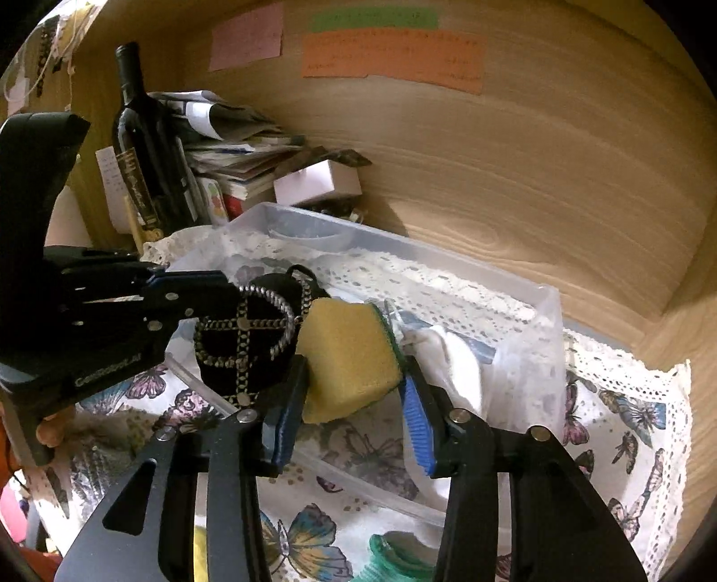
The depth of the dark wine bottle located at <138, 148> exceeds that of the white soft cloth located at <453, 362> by 6.1 centimeters.
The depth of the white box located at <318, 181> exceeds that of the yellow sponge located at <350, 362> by 15.4 centimeters.
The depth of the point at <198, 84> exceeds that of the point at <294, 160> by 5.3 centimeters.
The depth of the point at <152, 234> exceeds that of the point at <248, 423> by 17.7 centimeters.
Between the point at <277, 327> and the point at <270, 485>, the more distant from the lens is the point at <277, 327>.
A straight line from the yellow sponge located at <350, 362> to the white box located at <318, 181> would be 20.9 centimeters long.
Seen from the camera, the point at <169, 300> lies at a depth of 11.9 centimeters.
